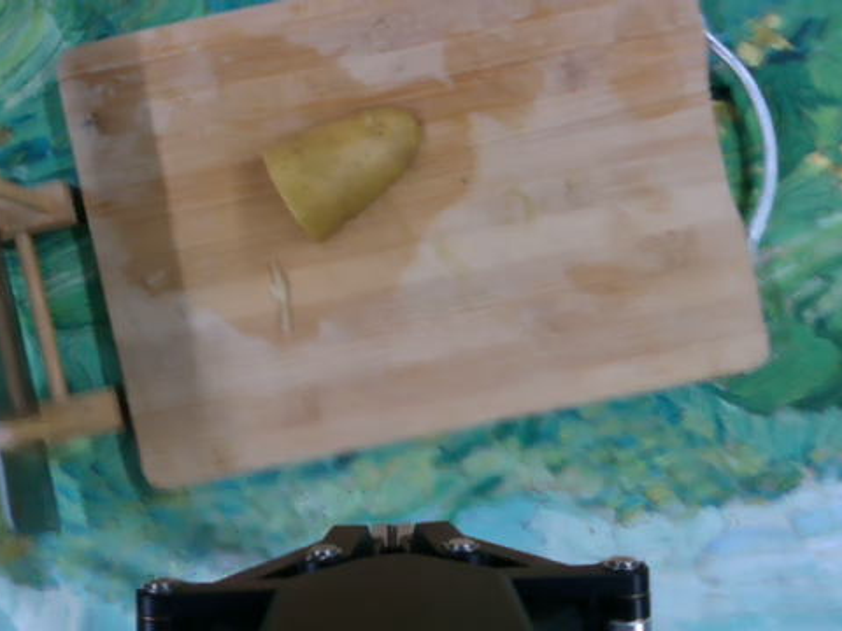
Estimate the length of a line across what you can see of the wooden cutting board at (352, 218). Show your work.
Actual size ~ 31.7 cm
Opposite edges: (101, 270), (717, 145)
Size in pixels = sqrt((717 - 101)**2 + (270 - 145)**2) = 629 px
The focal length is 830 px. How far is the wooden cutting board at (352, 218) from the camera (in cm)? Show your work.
Distance from the camera = focal length * actual size / size in pixels = 830 * 31.7 / 629 = 41.8 cm
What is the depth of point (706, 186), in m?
0.42
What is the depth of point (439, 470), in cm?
43.1
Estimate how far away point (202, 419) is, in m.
0.42
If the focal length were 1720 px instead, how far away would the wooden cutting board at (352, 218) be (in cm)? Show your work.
Distance from the camera = focal length * actual size / size in pixels = 1720 * 31.7 / 629 = 86.7 cm
